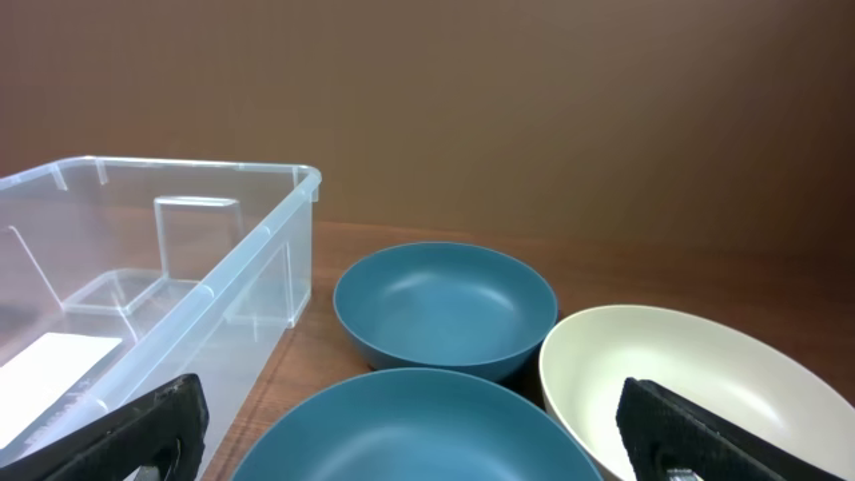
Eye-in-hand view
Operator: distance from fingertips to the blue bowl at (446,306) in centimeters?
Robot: 36.5 cm
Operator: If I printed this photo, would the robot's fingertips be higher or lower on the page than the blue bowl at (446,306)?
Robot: lower
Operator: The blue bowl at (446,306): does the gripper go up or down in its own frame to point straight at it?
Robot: down
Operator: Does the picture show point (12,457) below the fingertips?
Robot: yes
